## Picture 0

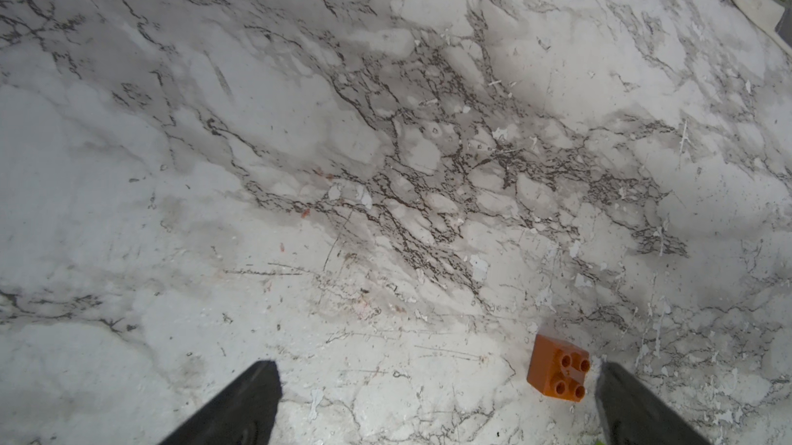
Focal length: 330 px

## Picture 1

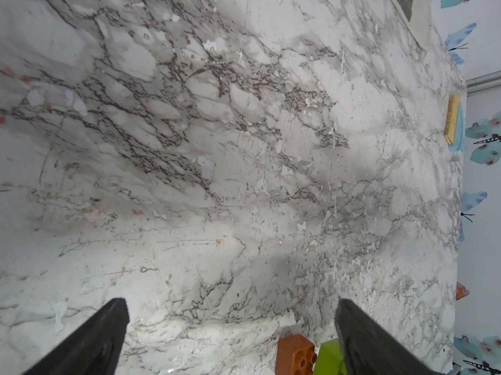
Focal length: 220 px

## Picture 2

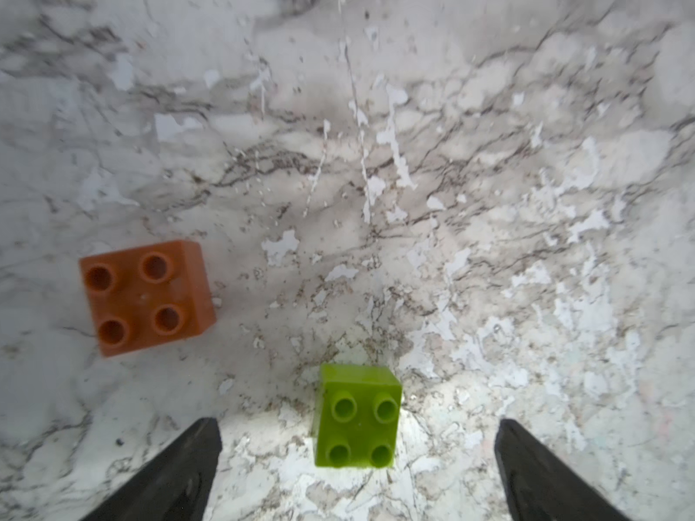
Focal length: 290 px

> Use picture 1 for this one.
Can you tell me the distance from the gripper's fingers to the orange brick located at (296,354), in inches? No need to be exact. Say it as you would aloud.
Six inches
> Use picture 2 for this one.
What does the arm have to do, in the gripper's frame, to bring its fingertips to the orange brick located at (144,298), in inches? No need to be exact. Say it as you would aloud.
Three inches to the left, one inch up, one inch forward
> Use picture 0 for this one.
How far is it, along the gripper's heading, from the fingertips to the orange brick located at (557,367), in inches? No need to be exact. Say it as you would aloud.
Three inches
